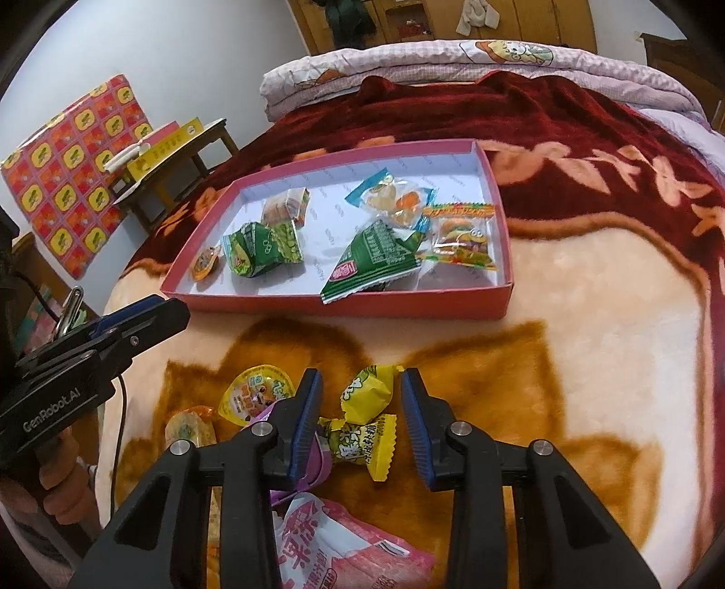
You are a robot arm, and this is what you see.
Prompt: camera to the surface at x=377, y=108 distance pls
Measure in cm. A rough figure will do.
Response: 47

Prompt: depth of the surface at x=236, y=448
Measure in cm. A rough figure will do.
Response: 7

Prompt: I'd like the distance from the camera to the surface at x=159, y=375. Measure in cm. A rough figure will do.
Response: 20

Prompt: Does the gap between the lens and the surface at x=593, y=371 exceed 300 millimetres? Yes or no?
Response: No

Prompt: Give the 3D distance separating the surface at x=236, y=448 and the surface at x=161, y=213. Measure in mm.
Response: 1630

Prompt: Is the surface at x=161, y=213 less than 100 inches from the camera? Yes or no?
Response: Yes

